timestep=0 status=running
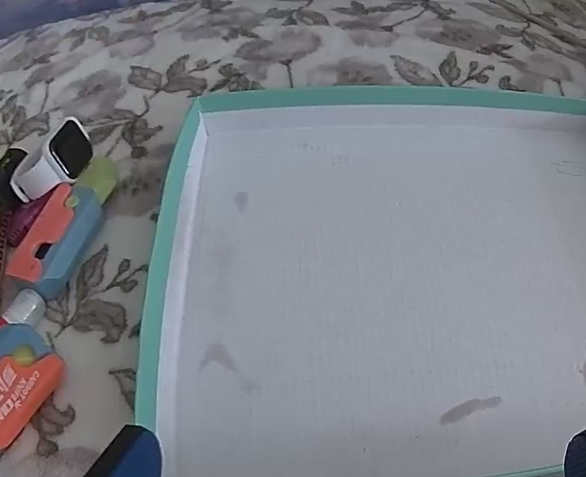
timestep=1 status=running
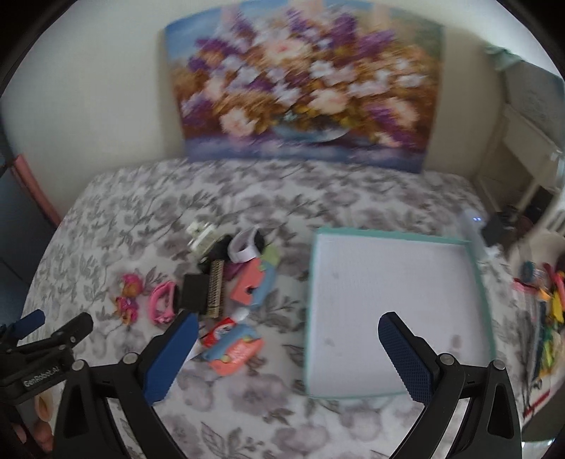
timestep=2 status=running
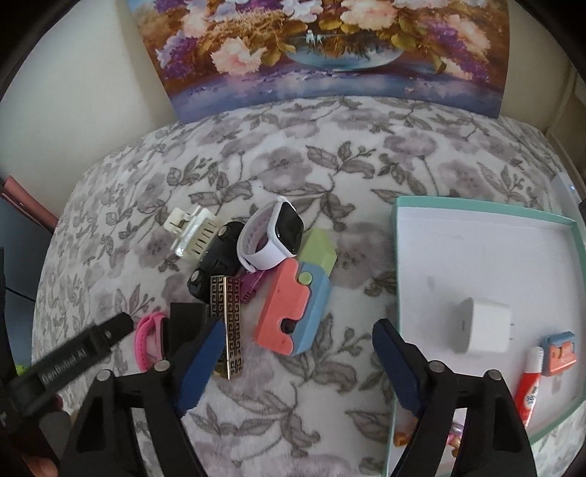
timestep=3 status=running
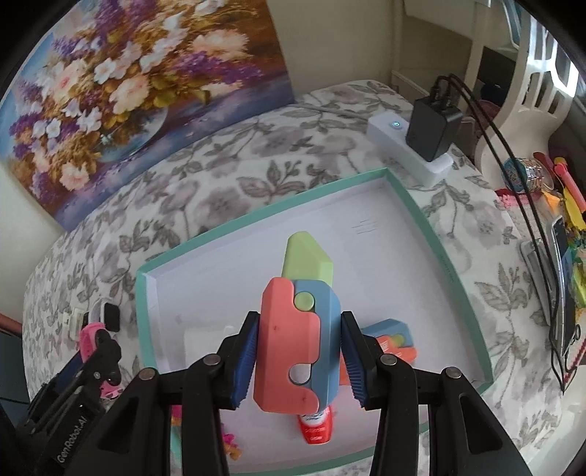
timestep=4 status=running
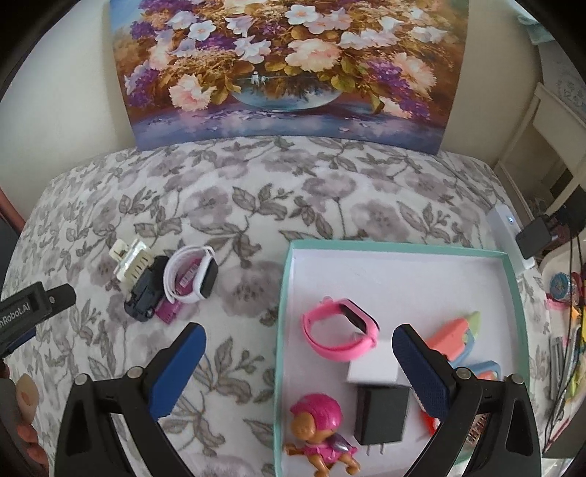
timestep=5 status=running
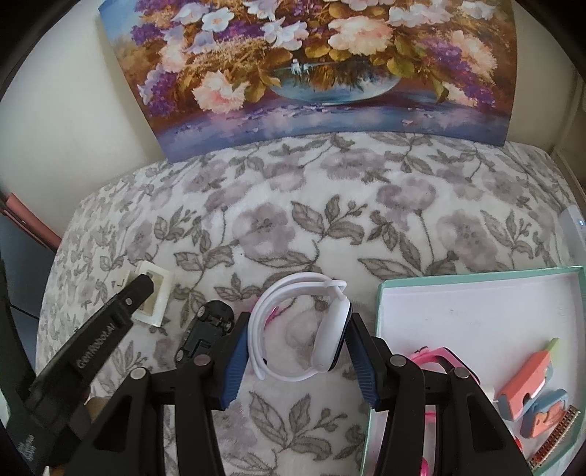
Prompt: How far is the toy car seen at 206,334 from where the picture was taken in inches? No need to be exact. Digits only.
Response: 7

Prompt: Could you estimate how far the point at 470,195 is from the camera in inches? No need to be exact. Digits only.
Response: 8

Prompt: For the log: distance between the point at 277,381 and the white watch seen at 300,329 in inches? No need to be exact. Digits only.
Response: 2

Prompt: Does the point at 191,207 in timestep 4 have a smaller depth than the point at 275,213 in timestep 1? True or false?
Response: true

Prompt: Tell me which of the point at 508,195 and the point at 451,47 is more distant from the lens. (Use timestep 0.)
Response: point at 451,47

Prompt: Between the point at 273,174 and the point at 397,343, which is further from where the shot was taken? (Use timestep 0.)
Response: point at 273,174

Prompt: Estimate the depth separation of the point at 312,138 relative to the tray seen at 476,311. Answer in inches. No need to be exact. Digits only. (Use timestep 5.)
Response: 5

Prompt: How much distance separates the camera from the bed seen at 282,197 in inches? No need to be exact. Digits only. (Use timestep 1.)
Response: 16

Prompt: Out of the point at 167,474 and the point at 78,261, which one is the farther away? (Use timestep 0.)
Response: point at 78,261

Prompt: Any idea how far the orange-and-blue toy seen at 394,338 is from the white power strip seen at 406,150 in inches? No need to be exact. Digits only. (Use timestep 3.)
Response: 8

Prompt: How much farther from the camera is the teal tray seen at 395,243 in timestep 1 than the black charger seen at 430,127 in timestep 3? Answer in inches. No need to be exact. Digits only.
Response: 6

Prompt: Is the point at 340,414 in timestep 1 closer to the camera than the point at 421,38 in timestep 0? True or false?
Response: true

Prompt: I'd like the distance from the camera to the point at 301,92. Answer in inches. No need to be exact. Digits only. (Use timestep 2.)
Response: 11

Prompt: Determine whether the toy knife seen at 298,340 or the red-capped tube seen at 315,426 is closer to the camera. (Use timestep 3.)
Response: toy knife

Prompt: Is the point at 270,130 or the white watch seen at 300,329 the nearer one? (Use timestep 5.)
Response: white watch seen at 300,329

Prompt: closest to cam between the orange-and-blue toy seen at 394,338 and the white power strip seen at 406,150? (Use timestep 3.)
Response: orange-and-blue toy

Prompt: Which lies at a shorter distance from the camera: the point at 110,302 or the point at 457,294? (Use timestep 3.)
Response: point at 457,294

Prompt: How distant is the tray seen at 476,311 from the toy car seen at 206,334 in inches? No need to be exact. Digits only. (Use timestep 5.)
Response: 9

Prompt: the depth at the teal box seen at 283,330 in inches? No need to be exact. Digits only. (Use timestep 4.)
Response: 7

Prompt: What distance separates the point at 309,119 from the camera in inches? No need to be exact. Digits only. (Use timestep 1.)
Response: 16

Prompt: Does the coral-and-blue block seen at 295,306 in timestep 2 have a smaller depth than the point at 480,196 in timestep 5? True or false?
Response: true

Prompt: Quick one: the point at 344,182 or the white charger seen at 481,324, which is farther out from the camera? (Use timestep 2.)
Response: point at 344,182

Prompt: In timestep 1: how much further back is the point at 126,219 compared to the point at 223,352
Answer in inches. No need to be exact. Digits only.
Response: 7

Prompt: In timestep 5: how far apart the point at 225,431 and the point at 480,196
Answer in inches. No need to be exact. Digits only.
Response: 14

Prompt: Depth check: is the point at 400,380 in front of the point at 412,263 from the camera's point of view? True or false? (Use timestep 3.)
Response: true

